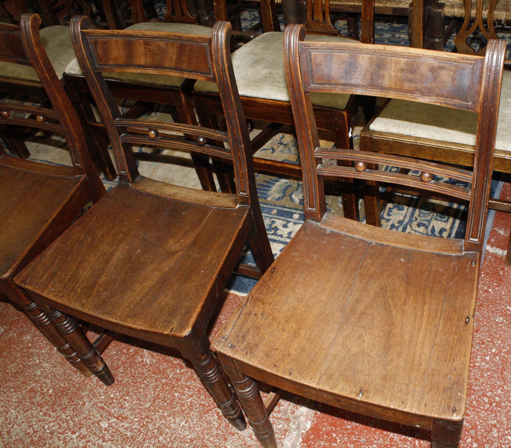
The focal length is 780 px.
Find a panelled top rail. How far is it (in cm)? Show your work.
Location: (392, 68)
Edge pixels: (303, 62), (479, 82)
Size in the image = √((479 − 303)² + (82 − 62)²) = 177 px
Real size ≈ 34.8 cm
Depth = focal length × real size ÷ size in the image = 780 × 34.8 ÷ 177 = 153.4 cm
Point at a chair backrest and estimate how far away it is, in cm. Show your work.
Location: (400, 84)
Edge pixels: (287, 80), (494, 143)
Size in the image = √((494 − 287)² + (143 − 80)²) = 216 px
Real size ≈ 43.3 cm
Depth = focal length × real size ÷ size in the image = 780 × 43.3 ÷ 216 = 156.4 cm
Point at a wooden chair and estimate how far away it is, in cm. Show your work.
Location: (154, 220)
Edge pixels: (111, 380), (169, 33)
Size in the image = √((169 − 111)² + (380 − 33)²) = 352 px
Real size ≈ 81.6 cm
Depth = focal length × real size ÷ size in the image = 780 × 81.6 ÷ 352 = 180.8 cm
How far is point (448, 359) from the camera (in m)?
1.51
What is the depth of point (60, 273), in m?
1.83
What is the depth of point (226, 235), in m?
1.83
